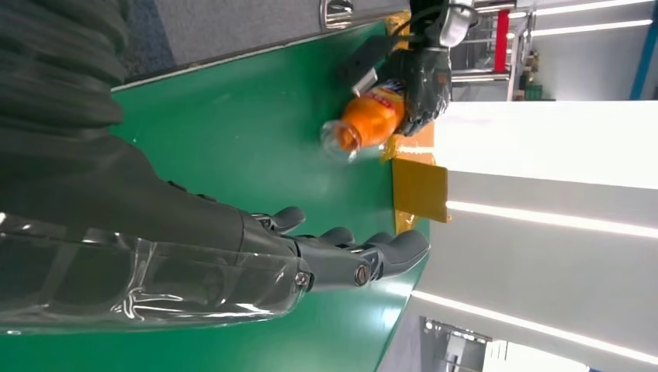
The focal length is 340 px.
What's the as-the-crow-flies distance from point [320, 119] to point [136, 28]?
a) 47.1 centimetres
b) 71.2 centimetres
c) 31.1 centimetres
b)
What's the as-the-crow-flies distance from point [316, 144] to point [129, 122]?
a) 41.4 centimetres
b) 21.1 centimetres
b)
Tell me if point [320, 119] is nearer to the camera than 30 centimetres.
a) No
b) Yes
a)
